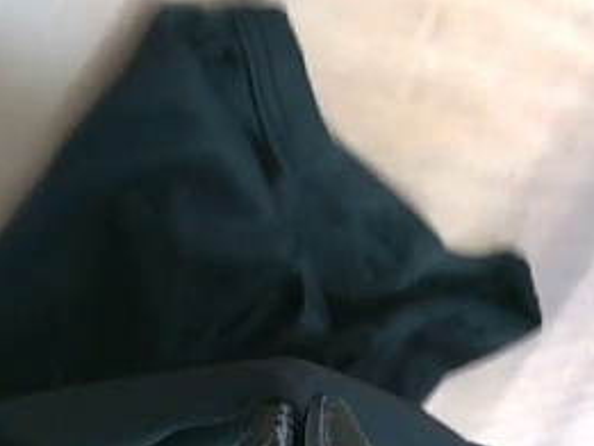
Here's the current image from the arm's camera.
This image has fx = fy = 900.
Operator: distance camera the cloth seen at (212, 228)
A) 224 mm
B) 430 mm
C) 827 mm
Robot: A
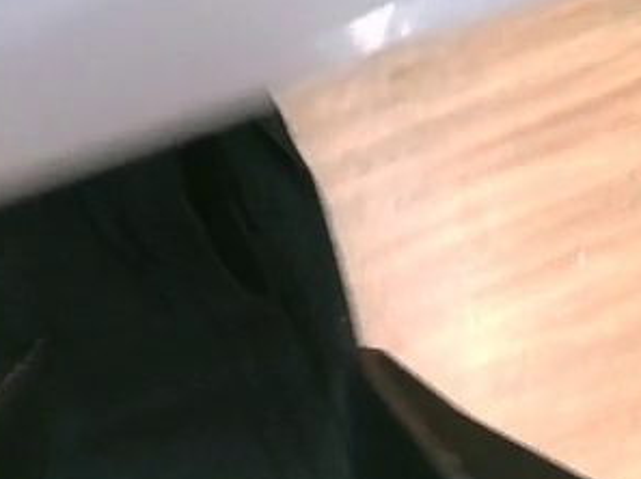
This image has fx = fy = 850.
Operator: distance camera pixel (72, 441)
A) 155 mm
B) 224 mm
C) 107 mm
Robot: A
